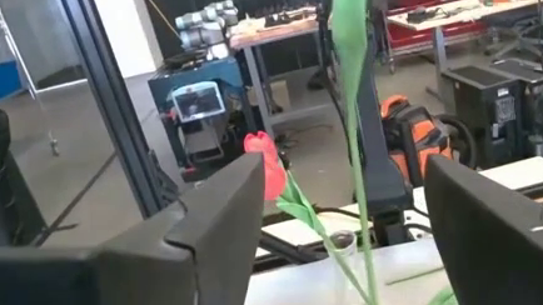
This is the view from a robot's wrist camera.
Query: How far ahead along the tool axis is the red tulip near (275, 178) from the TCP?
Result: ~28.9 cm
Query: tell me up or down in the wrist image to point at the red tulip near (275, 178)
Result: down
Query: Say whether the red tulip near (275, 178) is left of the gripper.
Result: yes
